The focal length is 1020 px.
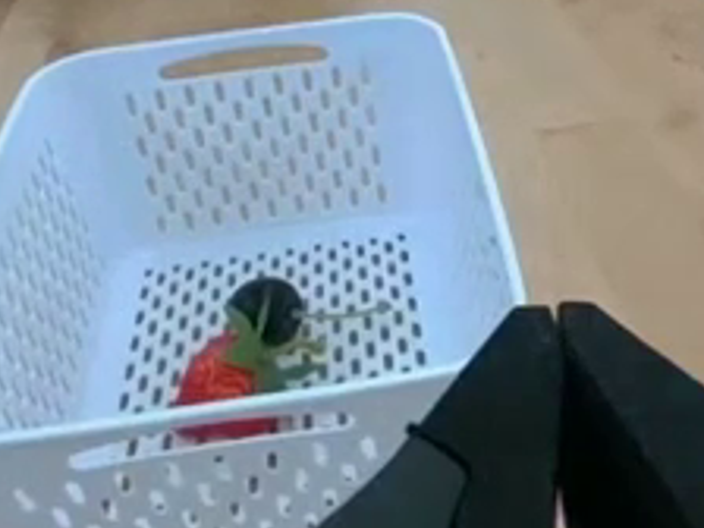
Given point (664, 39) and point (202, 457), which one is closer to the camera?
point (202, 457)

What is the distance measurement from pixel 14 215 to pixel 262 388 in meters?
0.099

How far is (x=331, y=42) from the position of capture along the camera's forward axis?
0.392 metres

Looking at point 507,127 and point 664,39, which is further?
point 664,39

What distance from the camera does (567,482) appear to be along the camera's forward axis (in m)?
0.090

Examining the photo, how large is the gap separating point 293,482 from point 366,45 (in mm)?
191

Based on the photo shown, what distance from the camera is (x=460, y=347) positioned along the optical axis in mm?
363

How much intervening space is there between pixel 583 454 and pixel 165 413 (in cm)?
17.1

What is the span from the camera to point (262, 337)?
0.369m

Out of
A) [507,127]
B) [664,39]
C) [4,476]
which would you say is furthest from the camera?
[664,39]

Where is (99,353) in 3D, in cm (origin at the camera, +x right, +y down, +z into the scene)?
(-9.2, 3.2, 38.8)

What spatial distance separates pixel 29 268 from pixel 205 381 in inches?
2.72

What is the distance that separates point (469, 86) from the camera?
533 millimetres

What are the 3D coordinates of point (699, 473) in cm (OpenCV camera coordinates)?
(2.3, 1.4, 6.6)

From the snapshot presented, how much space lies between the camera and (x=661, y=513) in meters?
0.066

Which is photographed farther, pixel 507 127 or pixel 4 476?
pixel 507 127

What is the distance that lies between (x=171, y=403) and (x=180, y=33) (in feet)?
1.128

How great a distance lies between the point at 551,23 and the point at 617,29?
1.61 inches

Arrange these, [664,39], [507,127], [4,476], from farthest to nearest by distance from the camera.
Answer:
[664,39] > [507,127] > [4,476]

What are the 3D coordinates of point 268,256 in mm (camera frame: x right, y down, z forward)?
(-33, -4, 426)

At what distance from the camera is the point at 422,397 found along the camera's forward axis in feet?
0.811

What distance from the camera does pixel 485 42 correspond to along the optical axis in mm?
577

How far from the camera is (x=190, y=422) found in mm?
244
